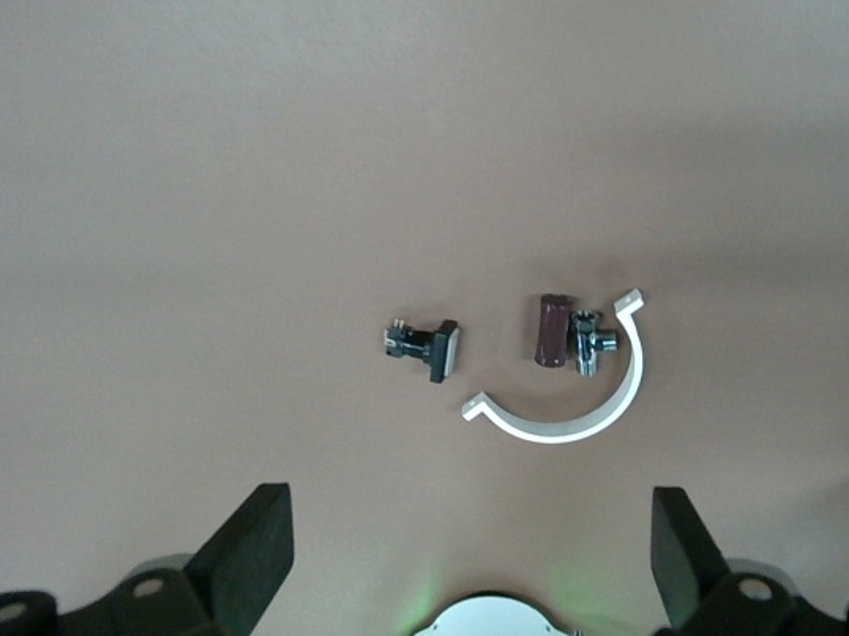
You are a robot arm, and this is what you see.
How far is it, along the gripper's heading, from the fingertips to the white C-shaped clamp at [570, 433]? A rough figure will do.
16 inches
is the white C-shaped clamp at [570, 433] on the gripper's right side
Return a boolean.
true
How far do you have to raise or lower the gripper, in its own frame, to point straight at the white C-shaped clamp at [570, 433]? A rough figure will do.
down 4 inches
